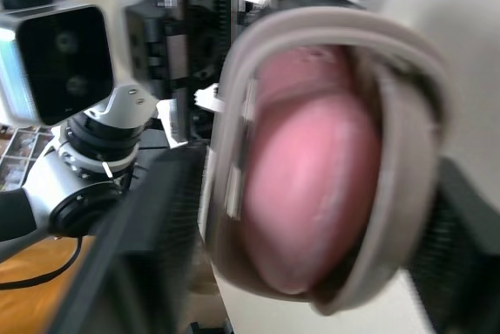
Input: how wide the pink soap bar near (312, 178) is? Measure in centimetres. A rough figure will do. Number only.
Output: 3
Input: Give me the longest visible dimension of the pink soap bar near (312, 178). Measure in centimetres. A rough figure will do. Number only.
Output: 5
